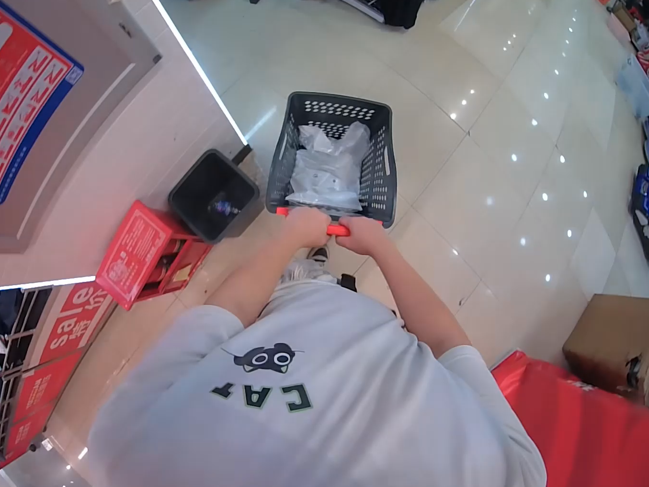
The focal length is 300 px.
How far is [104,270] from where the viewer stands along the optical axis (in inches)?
33.90

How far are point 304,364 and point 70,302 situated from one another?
45.81 inches

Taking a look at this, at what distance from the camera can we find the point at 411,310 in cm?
44.2

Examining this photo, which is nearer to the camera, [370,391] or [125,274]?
[370,391]

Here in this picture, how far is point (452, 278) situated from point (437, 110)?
0.982 metres

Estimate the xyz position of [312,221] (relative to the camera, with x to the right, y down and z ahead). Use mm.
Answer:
(-23, -43, 596)

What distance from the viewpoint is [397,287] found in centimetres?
48.5

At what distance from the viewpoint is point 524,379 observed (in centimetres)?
122.2

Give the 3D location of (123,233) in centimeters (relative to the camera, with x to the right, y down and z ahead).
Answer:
(-70.9, -3.0, 87.1)

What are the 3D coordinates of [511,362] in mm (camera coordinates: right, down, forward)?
(1112, 694, 1372)

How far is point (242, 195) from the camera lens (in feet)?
4.460

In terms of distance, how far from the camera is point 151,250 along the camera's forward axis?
0.896 m

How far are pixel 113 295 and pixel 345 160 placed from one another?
1.105 m

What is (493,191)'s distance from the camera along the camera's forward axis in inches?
59.78

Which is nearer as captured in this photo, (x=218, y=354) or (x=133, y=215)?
(x=218, y=354)

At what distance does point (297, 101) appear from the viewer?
3.298 feet

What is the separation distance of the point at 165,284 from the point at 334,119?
100.9cm

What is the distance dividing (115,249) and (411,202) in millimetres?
1482

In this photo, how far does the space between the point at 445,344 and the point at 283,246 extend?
0.345 m

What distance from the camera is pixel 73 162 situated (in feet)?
1.555
